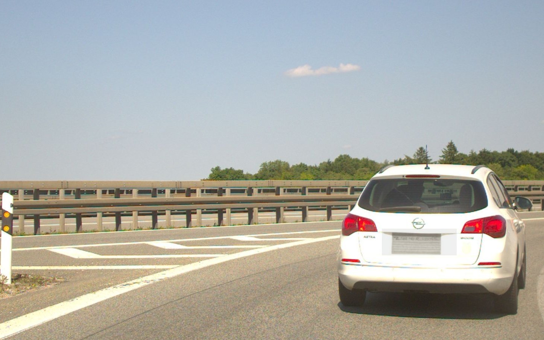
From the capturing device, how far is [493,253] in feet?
38.8

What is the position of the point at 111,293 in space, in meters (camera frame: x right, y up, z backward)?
(-1.76, -1.34, -14.09)

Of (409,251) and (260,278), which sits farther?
(260,278)

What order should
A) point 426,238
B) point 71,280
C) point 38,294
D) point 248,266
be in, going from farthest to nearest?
point 248,266, point 71,280, point 38,294, point 426,238

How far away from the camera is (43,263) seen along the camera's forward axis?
17.8 meters

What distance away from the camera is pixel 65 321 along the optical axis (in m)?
11.7

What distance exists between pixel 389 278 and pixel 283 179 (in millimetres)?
23301

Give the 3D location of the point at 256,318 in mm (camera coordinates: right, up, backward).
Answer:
(-149, -1408, -12269)

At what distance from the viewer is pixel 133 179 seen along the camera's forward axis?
98.6 ft

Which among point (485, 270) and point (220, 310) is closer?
point (485, 270)

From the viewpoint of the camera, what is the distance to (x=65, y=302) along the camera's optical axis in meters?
13.1

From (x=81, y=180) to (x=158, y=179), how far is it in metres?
2.57

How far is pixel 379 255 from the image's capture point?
38.8 feet

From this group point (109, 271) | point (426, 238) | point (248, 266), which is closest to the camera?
point (426, 238)

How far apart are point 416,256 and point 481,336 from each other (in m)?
0.94

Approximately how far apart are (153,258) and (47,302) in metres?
6.21

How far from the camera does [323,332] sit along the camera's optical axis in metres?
11.4

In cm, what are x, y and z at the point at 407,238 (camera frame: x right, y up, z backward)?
(124, -62, -1178)

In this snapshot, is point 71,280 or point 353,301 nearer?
point 353,301

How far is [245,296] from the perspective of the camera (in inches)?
554

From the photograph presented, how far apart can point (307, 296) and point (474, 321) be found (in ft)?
8.23

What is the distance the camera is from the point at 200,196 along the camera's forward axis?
104 feet

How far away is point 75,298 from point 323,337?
3.49m
